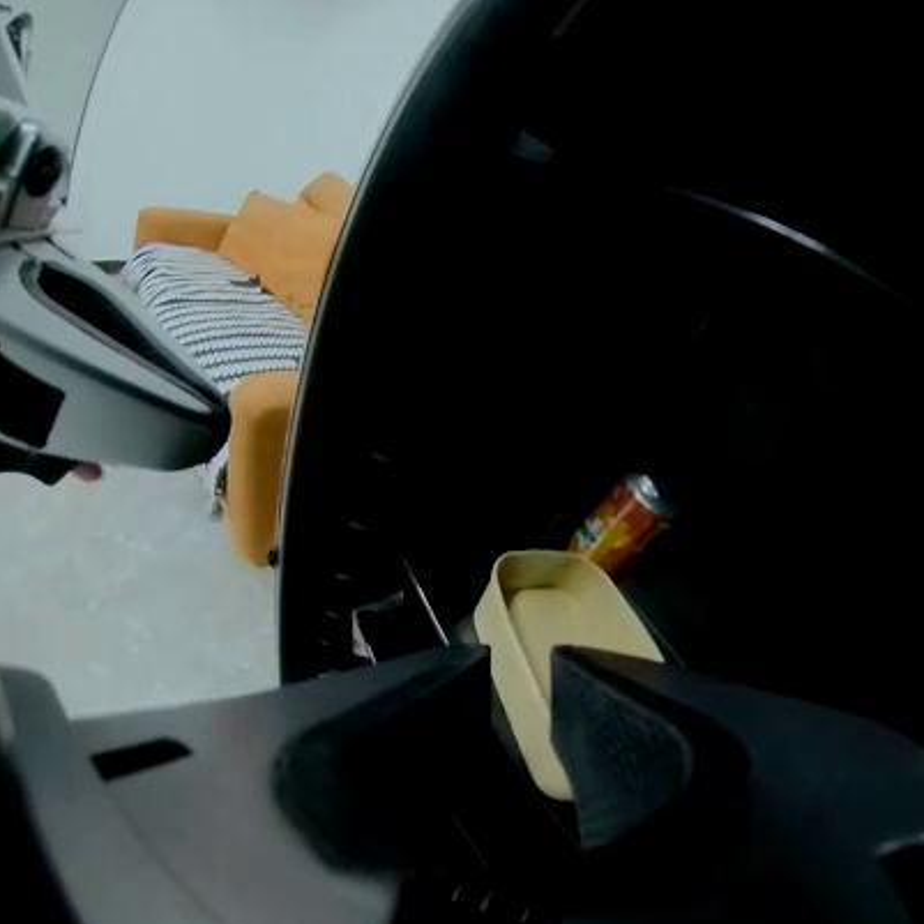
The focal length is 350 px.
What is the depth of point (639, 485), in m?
0.288
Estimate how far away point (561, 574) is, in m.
0.255
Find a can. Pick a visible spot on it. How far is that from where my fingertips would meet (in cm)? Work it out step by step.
Where the fingertips would meet: at (491, 638), depth ≈ 10.7 cm
Can: at (637, 512), depth ≈ 28.1 cm
Forward = object depth − fingertip depth = 28.1 − 10.7 = 17.4 cm
Right of the fingertips ≈ 11.2 cm
Down from the fingertips ≈ -2.2 cm
Distance = √(forward² + right² + down²) = √(17.4² + 11.2² + (-2.2)²) = 20.8 cm
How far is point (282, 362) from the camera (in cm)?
73.9
